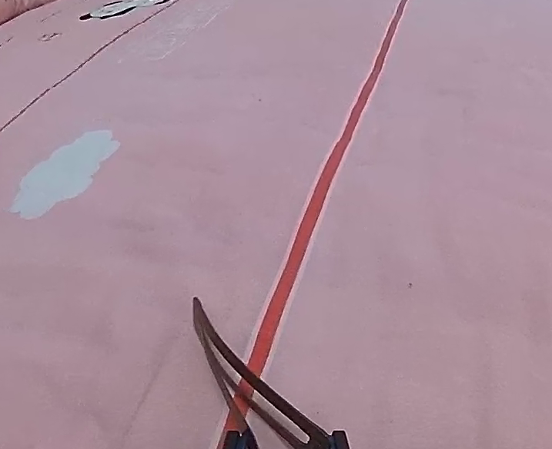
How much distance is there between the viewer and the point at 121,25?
0.471 meters

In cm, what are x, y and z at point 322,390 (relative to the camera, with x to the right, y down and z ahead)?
(1.4, 4.8, 13.0)

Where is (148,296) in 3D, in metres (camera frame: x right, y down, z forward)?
(-0.046, 0.025, 0.165)

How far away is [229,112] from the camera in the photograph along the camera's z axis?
0.875ft

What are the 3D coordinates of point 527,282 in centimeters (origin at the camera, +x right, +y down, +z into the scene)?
(9.1, 1.7, 15.4)

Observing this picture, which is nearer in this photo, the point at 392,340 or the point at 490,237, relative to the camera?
the point at 392,340

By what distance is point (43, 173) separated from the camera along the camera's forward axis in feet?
0.807

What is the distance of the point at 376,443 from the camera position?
4.55 inches

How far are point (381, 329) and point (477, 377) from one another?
0.113 ft

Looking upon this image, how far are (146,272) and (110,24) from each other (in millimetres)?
427

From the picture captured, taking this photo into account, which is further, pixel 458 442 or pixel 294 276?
pixel 294 276

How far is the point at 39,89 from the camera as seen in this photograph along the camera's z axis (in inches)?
14.22

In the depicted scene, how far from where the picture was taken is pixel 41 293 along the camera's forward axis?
17.3cm

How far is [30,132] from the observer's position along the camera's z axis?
0.296 m

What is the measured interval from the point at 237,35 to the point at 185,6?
158 mm

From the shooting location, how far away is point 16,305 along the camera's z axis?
0.557 feet

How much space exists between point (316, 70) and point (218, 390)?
0.764 feet

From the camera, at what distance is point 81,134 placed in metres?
0.274

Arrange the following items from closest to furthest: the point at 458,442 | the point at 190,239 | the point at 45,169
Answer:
the point at 458,442
the point at 190,239
the point at 45,169

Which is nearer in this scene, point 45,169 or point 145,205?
point 145,205

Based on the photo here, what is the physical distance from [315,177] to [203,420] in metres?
0.120

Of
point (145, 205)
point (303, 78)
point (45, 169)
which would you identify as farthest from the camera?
point (303, 78)

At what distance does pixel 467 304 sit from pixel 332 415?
0.202 feet
